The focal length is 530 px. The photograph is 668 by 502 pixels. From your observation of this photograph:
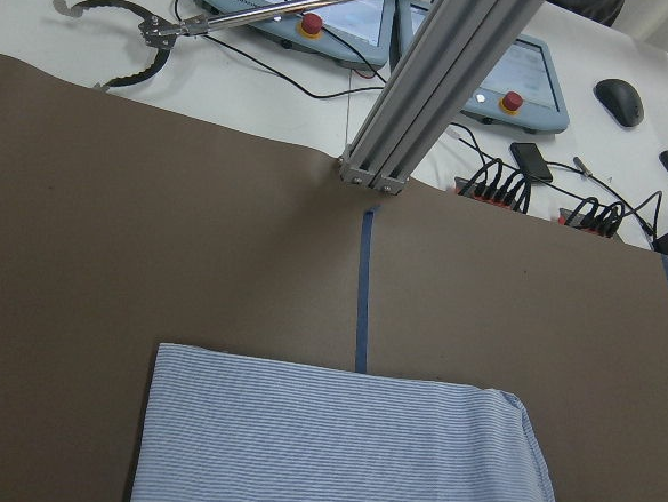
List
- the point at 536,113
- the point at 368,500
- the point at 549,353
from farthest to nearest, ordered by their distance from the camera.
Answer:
1. the point at 536,113
2. the point at 549,353
3. the point at 368,500

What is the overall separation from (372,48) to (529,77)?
0.941 ft

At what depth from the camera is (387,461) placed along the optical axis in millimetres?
414

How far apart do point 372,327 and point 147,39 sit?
46.0 cm

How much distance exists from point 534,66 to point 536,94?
7.4cm

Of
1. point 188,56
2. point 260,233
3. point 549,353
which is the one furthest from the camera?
point 188,56

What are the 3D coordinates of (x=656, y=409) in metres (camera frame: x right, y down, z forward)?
(0.325, 0.160, 0.538)

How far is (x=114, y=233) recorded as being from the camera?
0.43m

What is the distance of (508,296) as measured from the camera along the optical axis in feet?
1.78

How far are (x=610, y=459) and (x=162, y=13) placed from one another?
74.5 centimetres

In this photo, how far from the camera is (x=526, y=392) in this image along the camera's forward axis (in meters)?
0.49

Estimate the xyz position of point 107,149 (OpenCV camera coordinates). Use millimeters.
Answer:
(-201, -90, 469)

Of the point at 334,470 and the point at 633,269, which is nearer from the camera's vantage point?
the point at 334,470

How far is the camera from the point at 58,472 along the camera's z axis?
1.116 ft

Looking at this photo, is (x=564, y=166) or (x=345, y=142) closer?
(x=345, y=142)

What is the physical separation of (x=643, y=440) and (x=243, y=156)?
47.4 centimetres

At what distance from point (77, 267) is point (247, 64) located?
42.6cm

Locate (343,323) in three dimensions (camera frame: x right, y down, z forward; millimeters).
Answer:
(8, 63, 465)

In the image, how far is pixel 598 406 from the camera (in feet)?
1.69

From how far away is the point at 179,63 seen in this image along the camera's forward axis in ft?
2.26

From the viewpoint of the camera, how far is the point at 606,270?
614mm

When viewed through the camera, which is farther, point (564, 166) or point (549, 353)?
point (564, 166)

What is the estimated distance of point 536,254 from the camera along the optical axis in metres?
0.59
